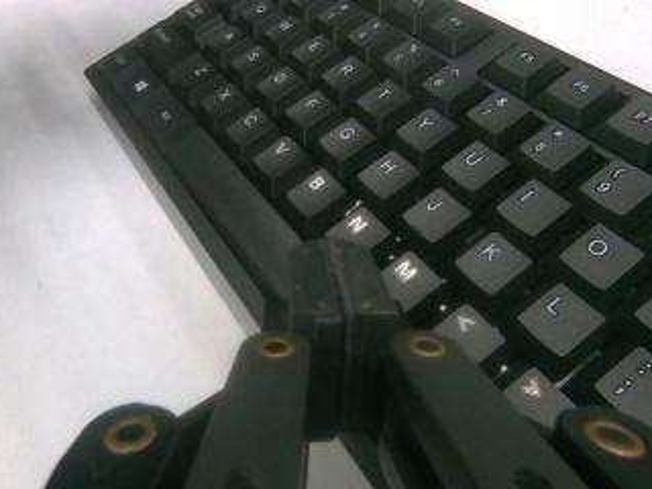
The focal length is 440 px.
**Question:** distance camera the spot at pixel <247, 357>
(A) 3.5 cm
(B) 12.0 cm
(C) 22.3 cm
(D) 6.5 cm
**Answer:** (D)

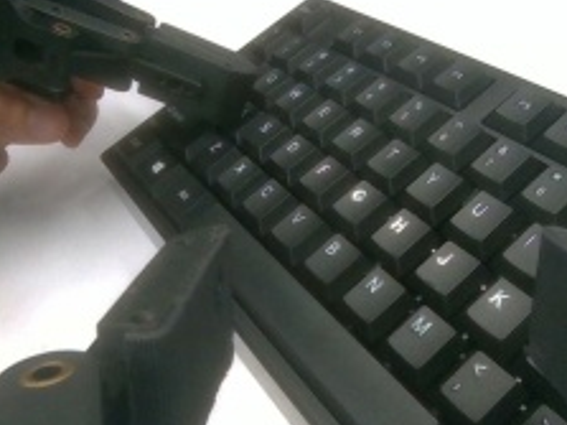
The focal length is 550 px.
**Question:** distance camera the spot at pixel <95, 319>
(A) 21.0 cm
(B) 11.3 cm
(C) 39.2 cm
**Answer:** (A)

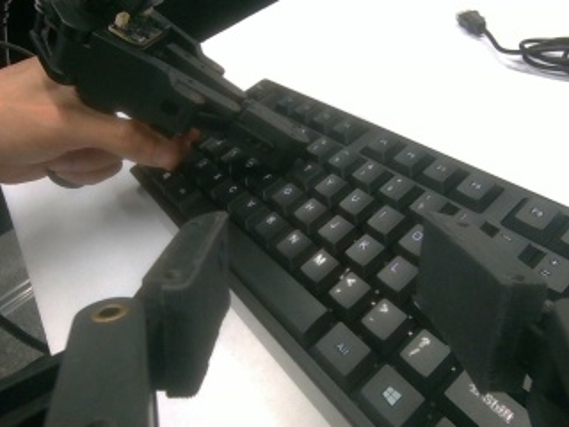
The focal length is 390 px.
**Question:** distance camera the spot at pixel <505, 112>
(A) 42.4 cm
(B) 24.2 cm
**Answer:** (B)

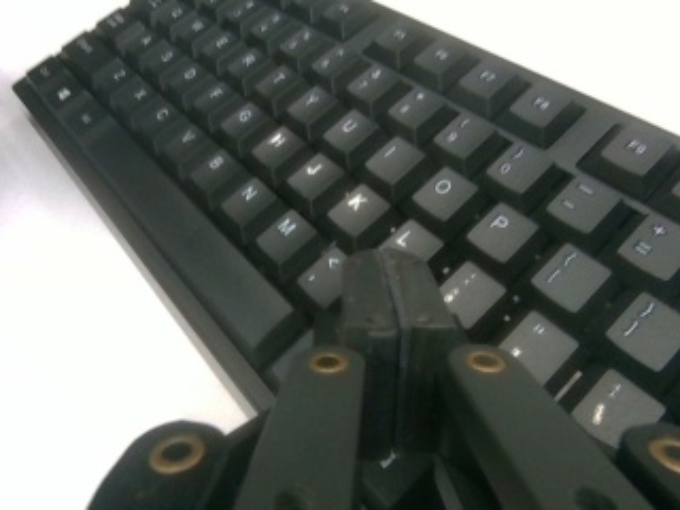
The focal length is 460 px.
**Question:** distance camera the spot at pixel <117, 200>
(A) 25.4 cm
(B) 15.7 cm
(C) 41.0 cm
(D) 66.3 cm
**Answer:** (B)

